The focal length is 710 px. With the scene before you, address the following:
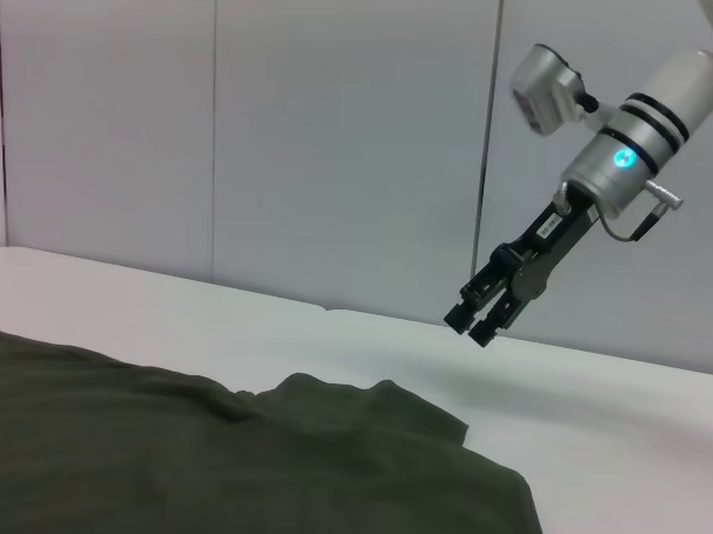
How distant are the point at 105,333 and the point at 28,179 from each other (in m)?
0.442

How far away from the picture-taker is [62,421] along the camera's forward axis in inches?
21.57

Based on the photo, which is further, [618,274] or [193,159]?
[193,159]

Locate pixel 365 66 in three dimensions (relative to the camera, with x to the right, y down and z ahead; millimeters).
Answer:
(10, -237, 852)

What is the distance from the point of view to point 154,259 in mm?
1026

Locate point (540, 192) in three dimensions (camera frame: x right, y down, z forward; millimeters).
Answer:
(204, -83, 799)

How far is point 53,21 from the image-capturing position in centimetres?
101.0

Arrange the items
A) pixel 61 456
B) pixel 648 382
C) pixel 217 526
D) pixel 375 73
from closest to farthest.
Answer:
pixel 217 526 → pixel 61 456 → pixel 648 382 → pixel 375 73

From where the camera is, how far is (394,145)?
855 mm

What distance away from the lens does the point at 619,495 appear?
0.494 meters

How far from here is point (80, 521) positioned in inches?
16.50

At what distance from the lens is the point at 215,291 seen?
955mm

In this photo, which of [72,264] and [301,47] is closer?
[301,47]

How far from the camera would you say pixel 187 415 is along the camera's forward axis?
0.567 m

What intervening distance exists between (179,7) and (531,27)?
0.451 metres

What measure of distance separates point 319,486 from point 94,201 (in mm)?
716

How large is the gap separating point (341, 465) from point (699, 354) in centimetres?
46.4

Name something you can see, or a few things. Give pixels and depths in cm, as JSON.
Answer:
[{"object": "pale panelled wall", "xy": [280, 127], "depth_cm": 91.0}]
